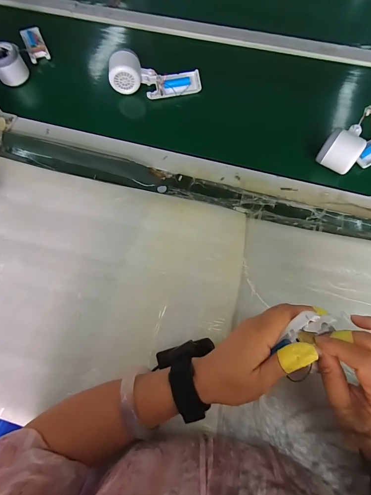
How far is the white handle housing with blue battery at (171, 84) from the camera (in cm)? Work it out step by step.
Edges: (143, 83), (199, 75)
True size ~ 11.1 cm
Size in pixels = sqrt((199 - 143)**2 + (83 - 75)**2) = 57 px
Focal length ~ 280 px
Distance = focal length * true size / size in pixels = 280 * 11.1 / 57 = 54.5 cm
